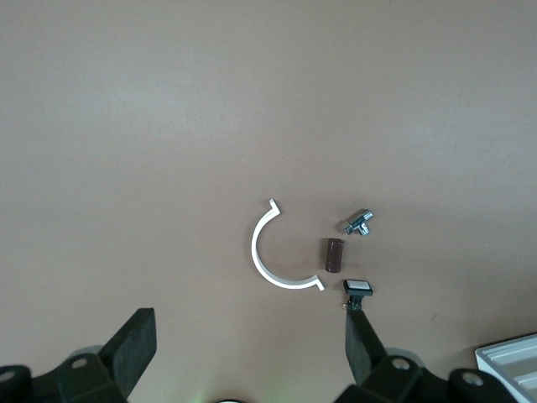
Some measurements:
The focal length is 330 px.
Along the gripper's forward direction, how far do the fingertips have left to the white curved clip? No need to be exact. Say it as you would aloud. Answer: Forty-four centimetres
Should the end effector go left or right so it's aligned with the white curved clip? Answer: Right
